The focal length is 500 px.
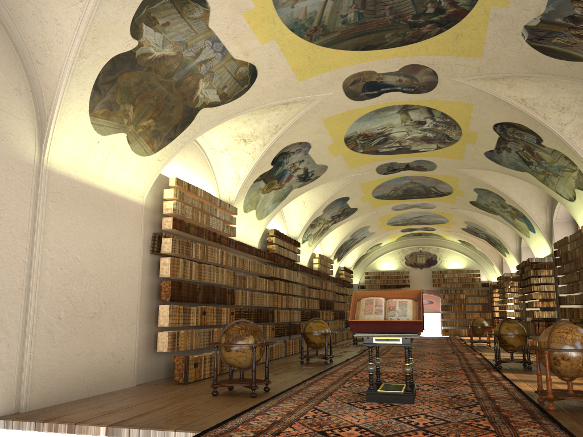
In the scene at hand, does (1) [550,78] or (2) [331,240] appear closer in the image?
(1) [550,78]

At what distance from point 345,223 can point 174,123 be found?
19.2 meters

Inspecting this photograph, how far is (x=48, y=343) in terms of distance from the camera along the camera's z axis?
338 inches

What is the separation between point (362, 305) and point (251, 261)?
26.8 ft

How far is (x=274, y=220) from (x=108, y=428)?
1513 centimetres

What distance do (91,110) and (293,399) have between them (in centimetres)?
641

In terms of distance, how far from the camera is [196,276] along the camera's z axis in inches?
506

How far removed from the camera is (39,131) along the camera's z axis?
8.73 metres

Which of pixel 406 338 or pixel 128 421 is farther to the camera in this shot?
pixel 406 338

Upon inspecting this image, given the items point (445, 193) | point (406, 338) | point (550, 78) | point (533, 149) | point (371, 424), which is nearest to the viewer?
point (371, 424)

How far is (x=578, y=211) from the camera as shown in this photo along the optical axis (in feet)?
51.9

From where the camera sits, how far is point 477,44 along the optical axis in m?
10.8

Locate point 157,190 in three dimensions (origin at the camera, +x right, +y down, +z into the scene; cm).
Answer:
(-330, -93, 1244)

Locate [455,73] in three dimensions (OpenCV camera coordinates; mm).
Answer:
(3980, -3782, 12273)

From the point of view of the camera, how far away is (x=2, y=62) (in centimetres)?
804

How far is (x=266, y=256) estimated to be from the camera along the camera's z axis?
1839 cm

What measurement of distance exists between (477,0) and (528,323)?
1628 centimetres

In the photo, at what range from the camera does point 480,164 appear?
18.5m

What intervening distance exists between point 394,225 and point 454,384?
74.3 feet

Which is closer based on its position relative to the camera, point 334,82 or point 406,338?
point 406,338

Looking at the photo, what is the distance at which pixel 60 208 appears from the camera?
901 cm

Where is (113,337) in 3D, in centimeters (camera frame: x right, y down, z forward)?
(-365, 223, 1031)

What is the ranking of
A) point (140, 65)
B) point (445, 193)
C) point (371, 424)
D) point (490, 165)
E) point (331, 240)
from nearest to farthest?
point (371, 424)
point (140, 65)
point (490, 165)
point (445, 193)
point (331, 240)
